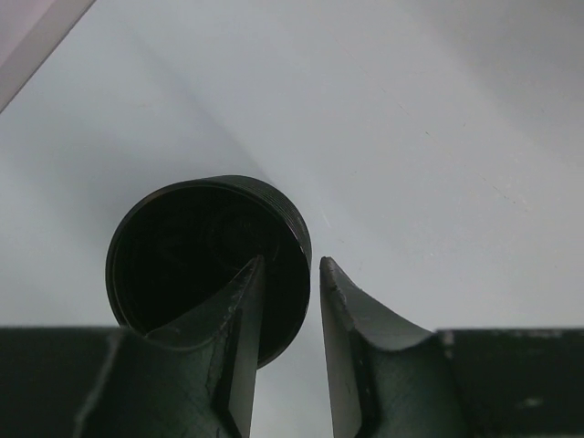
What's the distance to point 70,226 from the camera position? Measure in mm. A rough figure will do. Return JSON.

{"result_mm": 303}

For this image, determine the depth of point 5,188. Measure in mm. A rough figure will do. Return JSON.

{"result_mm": 300}

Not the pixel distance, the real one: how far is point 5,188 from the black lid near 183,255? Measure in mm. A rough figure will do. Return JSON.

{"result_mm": 206}

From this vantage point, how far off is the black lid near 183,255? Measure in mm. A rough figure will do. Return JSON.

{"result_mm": 214}

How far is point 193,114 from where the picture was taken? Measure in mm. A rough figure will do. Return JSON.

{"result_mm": 281}

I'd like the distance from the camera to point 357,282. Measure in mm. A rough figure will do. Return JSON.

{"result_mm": 298}

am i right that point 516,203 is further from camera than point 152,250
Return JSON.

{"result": true}

